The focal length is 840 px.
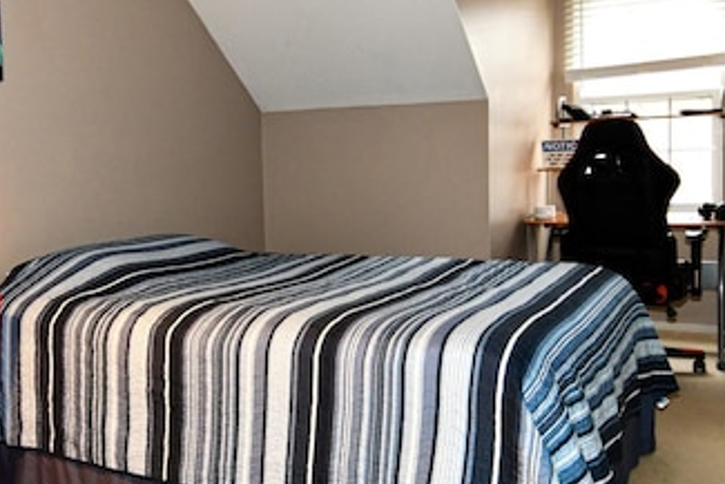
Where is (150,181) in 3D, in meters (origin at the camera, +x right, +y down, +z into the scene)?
(-0.93, -0.26, 3.60)

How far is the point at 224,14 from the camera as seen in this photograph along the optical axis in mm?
3915

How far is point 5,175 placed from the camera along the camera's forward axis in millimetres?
2851

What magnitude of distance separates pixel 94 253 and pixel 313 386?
120cm

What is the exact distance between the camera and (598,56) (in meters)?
5.16

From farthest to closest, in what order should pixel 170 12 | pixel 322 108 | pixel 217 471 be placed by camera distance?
pixel 322 108, pixel 170 12, pixel 217 471

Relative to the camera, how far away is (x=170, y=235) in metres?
3.53

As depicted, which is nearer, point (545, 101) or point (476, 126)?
point (476, 126)

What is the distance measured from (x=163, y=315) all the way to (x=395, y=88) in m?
2.26

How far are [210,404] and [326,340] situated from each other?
1.25 feet

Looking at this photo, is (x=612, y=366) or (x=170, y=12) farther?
(x=170, y=12)

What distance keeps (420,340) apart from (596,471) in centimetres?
53

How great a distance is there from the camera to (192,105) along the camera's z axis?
3917 millimetres

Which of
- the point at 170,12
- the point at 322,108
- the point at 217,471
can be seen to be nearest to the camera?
the point at 217,471

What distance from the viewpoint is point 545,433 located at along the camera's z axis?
1.85 metres

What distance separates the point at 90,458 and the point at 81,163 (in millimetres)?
1267

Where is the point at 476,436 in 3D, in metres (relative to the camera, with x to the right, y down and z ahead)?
(0.24, 0.42, 1.88)

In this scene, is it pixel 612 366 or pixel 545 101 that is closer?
pixel 612 366

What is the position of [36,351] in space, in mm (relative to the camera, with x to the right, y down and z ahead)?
(-999, 336, 2489)

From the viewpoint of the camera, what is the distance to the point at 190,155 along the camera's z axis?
3.90 m

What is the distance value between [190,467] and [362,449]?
52 cm

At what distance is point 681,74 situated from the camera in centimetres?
501

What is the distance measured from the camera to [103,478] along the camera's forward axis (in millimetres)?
2415
